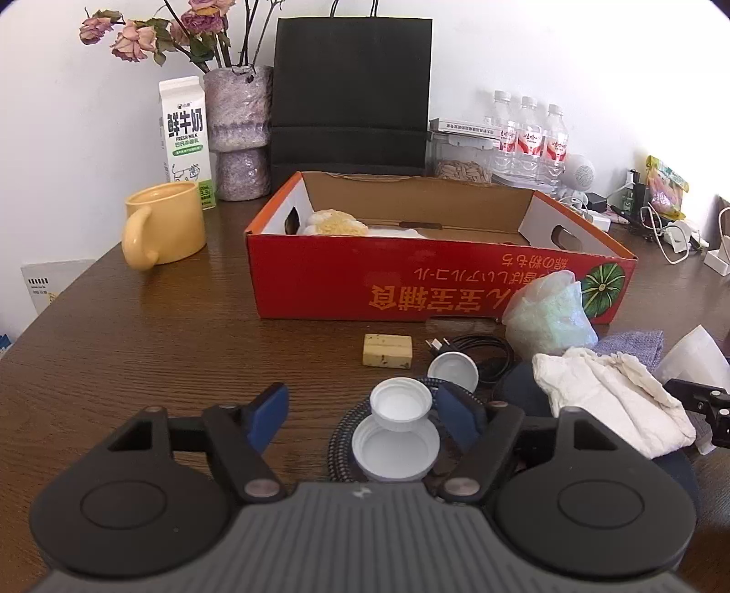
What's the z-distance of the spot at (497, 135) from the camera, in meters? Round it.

The camera is 0.43 m from the spot at (497, 135).

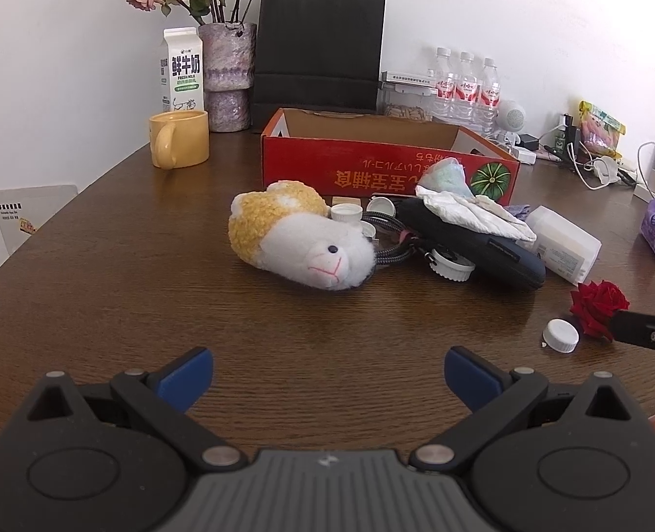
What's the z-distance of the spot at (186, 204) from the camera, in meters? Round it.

The camera is 0.40 m from the spot at (186, 204).

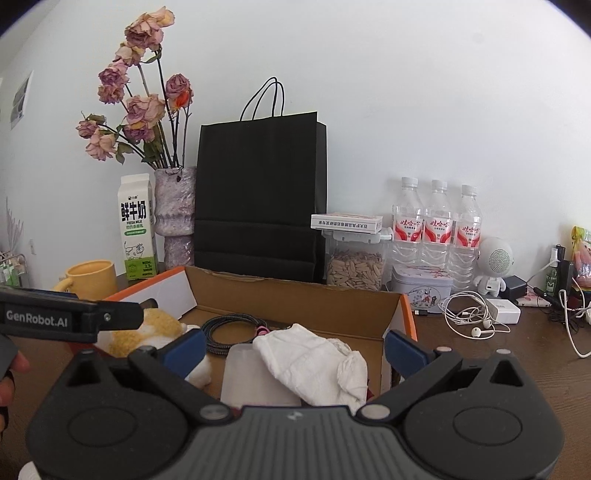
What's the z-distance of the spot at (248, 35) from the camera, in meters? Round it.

The camera is 0.49 m from the spot at (248, 35).

